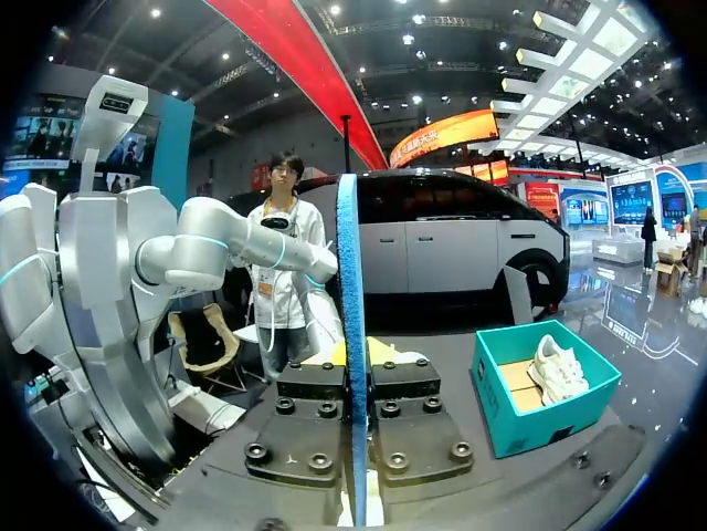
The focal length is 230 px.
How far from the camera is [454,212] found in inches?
96.46

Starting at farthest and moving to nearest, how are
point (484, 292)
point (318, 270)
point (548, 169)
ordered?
point (548, 169) > point (484, 292) > point (318, 270)

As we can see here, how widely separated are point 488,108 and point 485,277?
5597 mm

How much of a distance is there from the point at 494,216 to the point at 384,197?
1291 mm

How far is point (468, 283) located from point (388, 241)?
1.038 m

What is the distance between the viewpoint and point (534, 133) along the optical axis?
482.0 centimetres

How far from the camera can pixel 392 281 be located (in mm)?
2623

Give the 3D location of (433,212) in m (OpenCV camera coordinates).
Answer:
(0.845, -0.468, 2.515)

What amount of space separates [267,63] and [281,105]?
5.128 feet

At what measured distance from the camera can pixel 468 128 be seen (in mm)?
5102

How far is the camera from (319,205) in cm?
278.9

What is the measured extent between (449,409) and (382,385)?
56.6cm

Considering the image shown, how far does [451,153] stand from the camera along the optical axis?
5.577m

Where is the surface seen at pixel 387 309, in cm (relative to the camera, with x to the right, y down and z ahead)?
(33.9, 64.2, 269.8)

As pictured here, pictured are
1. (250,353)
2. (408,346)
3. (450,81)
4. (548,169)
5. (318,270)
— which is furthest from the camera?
(548,169)

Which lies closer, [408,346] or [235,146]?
[408,346]

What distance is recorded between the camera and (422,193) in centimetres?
252.0

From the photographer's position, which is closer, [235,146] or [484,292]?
[484,292]

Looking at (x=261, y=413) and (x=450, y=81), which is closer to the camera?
(x=261, y=413)

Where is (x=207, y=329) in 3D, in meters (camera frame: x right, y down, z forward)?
(-1.368, 0.674, 1.724)

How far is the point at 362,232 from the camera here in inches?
103.79

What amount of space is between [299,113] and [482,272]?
622.5cm

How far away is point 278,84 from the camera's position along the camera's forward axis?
4514 mm
